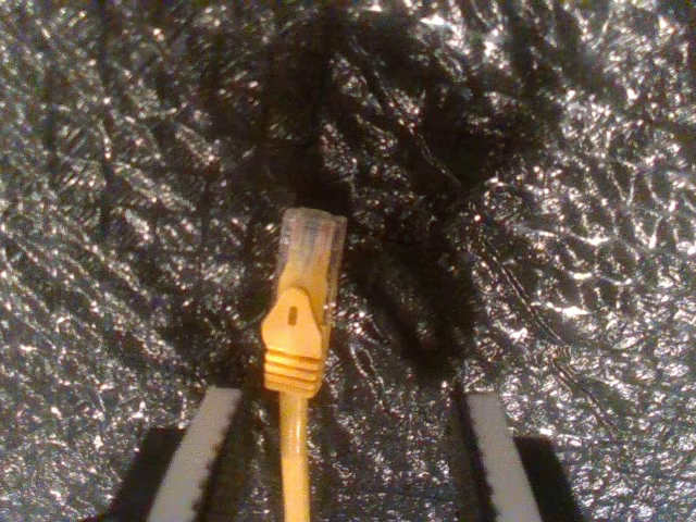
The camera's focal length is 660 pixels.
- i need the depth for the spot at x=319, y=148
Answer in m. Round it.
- Approx. 0.12 m
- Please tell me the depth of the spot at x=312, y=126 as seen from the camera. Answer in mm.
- Approx. 117 mm
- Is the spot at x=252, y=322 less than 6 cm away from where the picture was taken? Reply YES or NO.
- NO
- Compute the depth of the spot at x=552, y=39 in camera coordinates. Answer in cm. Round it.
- Approx. 11 cm
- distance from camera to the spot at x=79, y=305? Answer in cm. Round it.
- Approx. 13 cm
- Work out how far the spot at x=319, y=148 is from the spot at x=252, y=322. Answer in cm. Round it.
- Approx. 4 cm
